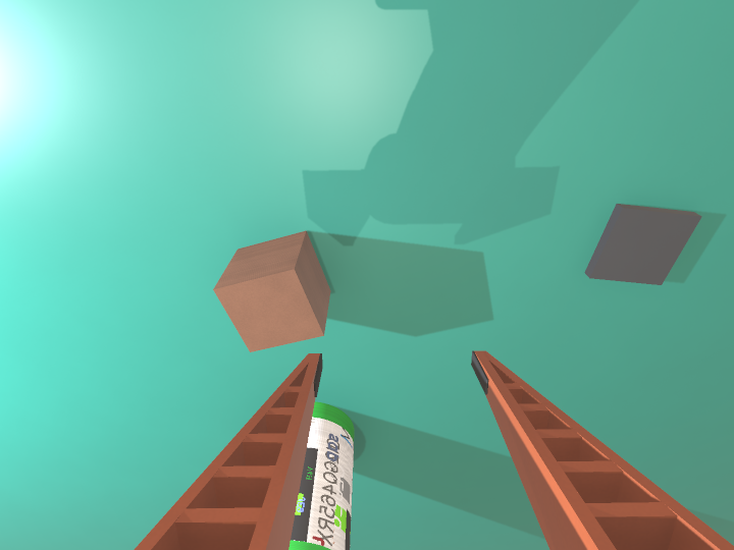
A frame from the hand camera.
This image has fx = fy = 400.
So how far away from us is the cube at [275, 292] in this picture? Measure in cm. ~20.7 centimetres
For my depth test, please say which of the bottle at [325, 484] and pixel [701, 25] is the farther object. the bottle at [325, 484]
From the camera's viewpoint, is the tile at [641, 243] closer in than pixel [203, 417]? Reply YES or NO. YES
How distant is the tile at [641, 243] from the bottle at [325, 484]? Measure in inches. ~9.7 inches
